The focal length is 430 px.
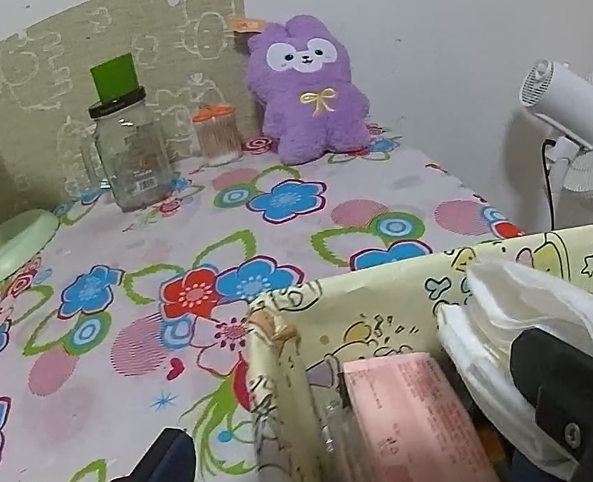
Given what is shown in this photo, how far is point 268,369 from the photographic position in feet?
0.454

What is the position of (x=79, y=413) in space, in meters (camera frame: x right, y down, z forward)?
(-0.158, 0.113, 0.260)

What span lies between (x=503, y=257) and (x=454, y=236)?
188 mm

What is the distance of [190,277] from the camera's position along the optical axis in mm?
369

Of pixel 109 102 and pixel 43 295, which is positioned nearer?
pixel 43 295

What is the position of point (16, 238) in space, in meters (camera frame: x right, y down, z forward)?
(-0.382, -0.021, 0.502)

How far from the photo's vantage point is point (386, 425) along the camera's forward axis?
0.141 m

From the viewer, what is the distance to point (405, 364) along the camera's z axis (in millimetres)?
173

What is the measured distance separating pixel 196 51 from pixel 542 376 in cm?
61.6

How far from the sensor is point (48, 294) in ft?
1.316

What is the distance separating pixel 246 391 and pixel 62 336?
198 mm

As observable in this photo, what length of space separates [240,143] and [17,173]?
1.195 feet

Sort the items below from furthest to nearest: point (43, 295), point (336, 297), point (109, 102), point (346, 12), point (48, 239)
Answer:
point (346, 12) > point (48, 239) > point (109, 102) > point (43, 295) > point (336, 297)

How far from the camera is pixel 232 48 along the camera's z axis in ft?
1.925

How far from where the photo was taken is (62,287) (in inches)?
16.04

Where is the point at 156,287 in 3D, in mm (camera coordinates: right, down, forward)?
(-124, 38, 367)

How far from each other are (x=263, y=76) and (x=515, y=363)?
51.2cm

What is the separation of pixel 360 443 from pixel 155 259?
1.026 ft

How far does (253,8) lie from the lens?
1.849ft

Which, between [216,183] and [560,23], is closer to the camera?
[216,183]

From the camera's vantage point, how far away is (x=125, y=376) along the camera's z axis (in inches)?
11.11

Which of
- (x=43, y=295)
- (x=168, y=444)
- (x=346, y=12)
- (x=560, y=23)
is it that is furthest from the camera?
(x=560, y=23)

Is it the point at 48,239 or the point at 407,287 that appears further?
the point at 48,239
